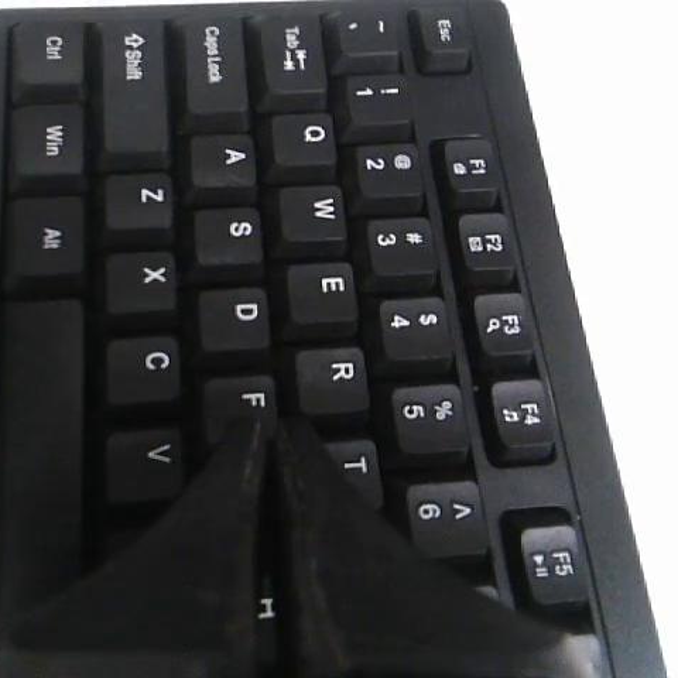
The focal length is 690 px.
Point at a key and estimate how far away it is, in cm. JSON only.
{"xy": [45, 226], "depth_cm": 15.0}
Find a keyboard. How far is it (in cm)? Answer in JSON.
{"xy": [209, 215], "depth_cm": 15.2}
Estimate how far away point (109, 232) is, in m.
0.150
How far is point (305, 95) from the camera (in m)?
0.164
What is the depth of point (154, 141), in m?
0.158
